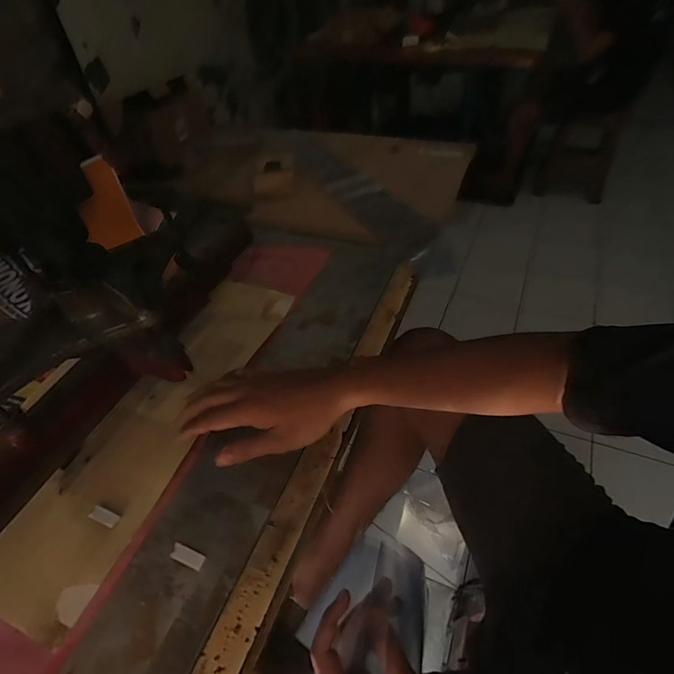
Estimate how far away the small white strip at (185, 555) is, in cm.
35.9
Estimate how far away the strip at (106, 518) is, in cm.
39.2
